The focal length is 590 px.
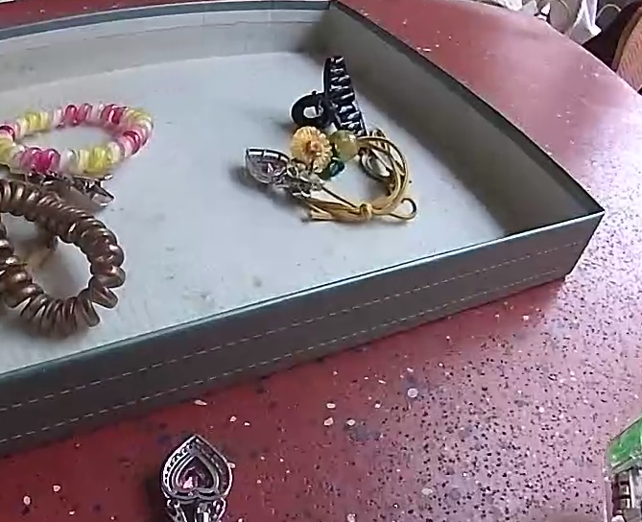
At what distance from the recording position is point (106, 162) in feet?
0.67

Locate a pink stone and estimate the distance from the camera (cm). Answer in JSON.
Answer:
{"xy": [193, 495], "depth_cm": 13.7}

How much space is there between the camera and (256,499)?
0.15 metres

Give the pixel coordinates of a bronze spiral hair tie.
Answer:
(44, 262)

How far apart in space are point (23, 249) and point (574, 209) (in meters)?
0.22

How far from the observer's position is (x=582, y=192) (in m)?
0.23

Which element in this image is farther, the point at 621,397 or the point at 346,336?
the point at 621,397

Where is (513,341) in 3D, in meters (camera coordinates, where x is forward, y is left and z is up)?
(0.213, -0.073, -0.027)

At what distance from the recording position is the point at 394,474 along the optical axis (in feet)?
0.53

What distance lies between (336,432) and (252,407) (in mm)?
26

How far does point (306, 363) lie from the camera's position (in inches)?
7.18

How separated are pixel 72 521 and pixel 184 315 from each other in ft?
0.24

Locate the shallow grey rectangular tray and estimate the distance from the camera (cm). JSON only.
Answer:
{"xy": [169, 364], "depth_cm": 14.3}

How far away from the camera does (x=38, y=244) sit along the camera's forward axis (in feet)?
0.60

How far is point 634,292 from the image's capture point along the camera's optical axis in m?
0.26

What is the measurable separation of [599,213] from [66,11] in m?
0.35

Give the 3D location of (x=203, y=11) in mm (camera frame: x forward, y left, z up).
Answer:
(307, 57, 141)

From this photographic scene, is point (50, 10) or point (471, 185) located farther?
point (50, 10)

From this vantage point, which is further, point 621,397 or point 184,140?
point 184,140

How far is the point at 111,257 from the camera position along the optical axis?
0.17m
